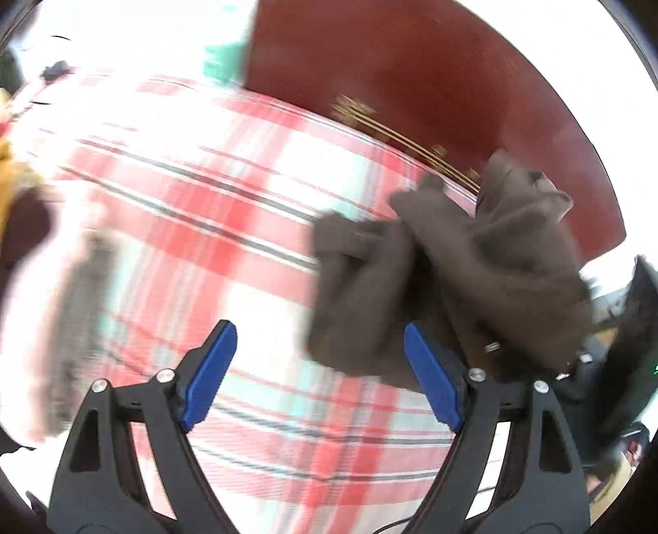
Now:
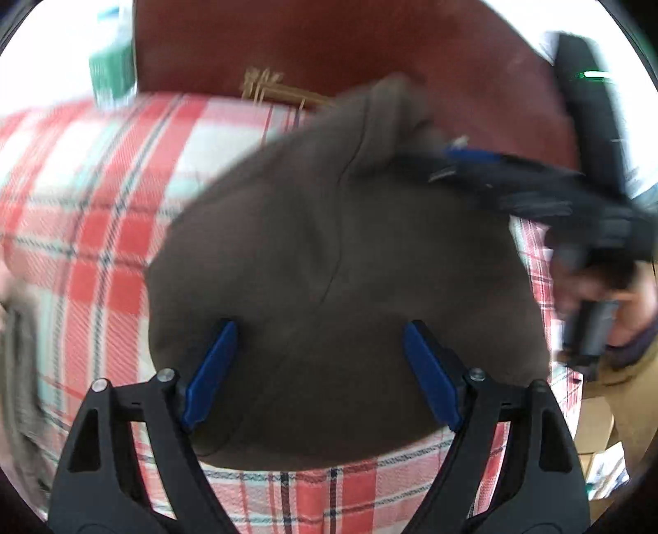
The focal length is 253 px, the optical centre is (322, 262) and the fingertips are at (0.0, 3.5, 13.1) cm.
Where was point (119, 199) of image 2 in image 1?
[222, 177]
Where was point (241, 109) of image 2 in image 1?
[333, 129]
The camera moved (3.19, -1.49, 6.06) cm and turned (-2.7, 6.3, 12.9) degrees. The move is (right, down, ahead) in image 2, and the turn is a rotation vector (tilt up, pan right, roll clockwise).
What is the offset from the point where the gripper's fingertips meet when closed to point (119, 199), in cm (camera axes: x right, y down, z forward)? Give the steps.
In image 1: (222, 177)
Lens distortion: too large to triangulate
Depth ≈ 17.4 cm
Right of the camera ≈ -18.9 cm
Down from the camera ≈ -6.0 cm
From the fingertips = (right, down, depth) − fingertips = (-18.9, -6.0, 17.4) − (0.0, 3.5, 13.1) = (-18.9, -9.5, 4.3) cm
If I closed now, would that point be between the fingertips? no
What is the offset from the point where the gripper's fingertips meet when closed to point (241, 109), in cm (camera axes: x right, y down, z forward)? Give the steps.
In image 1: (333, 129)
Lens distortion: too large to triangulate
Depth ≈ 25.2 cm
Right of the camera ≈ -9.7 cm
Down from the camera ≈ -18.4 cm
From the fingertips = (right, down, depth) − fingertips = (-9.7, -18.4, 25.2) − (0.0, 3.5, 13.1) = (-9.7, -21.9, 12.1) cm
If I closed now, would that point be between the fingertips? no
